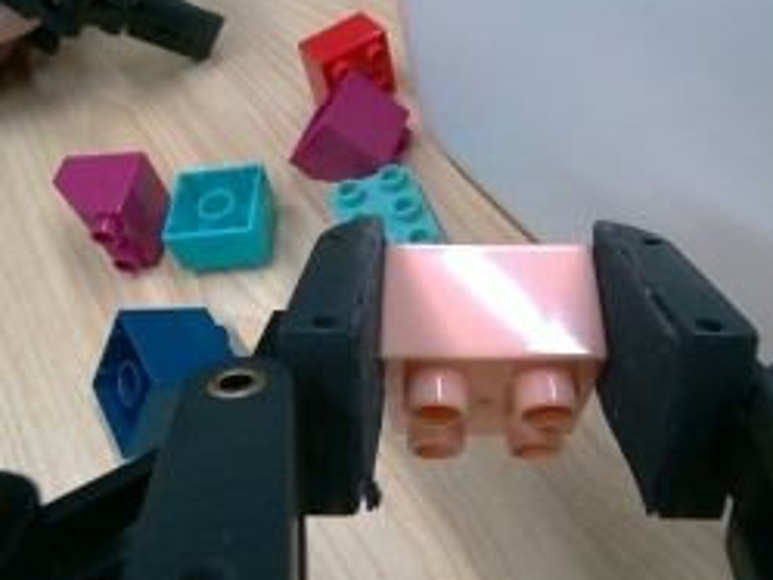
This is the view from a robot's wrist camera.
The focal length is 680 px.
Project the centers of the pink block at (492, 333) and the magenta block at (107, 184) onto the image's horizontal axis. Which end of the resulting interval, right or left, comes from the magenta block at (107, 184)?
Left
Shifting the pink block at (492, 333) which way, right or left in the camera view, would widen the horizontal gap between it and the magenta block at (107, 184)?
Right
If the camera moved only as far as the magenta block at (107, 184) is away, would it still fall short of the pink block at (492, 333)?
No
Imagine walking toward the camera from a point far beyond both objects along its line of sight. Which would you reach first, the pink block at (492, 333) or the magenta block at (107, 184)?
The magenta block
